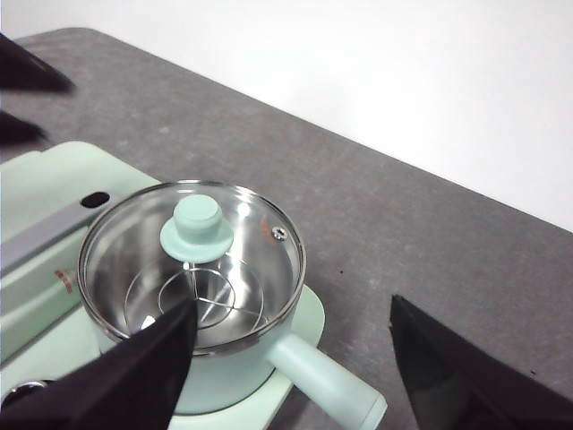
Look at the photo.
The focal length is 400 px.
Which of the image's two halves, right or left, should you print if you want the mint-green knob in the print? left
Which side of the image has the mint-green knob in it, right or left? left
